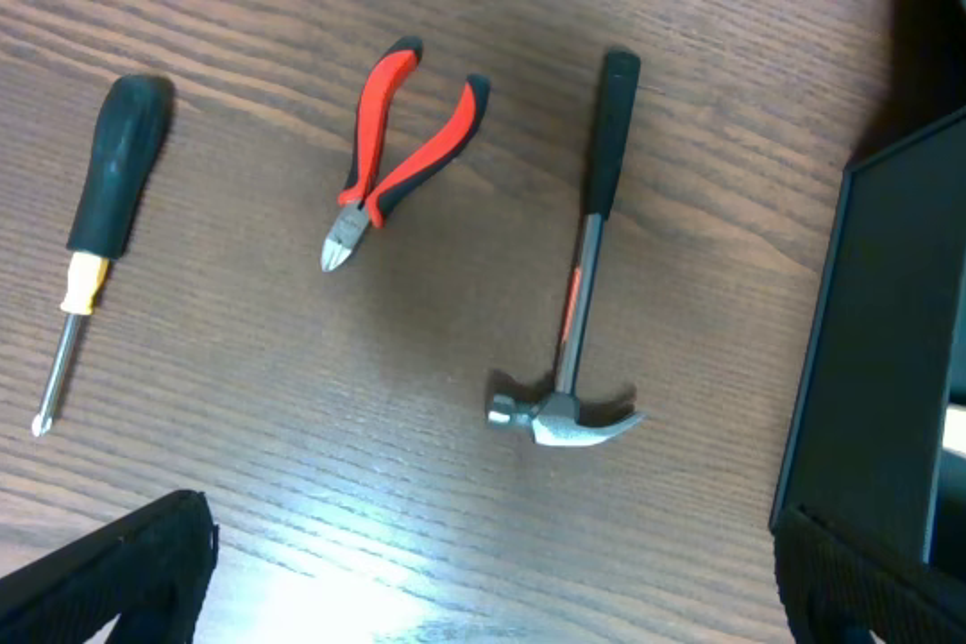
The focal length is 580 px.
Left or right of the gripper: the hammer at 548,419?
Should be right.
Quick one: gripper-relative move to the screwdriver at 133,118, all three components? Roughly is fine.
Approximately 148 mm to the left, 43 mm up and 175 mm forward.
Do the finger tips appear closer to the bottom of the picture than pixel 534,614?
No.
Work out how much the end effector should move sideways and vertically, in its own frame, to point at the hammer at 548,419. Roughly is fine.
Aligning the claw with the hammer at 548,419 in the end effector's frame takes 22 mm to the right and 72 mm down.
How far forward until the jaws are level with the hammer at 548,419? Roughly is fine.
Still 131 mm.
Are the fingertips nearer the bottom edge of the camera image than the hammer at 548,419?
Yes.
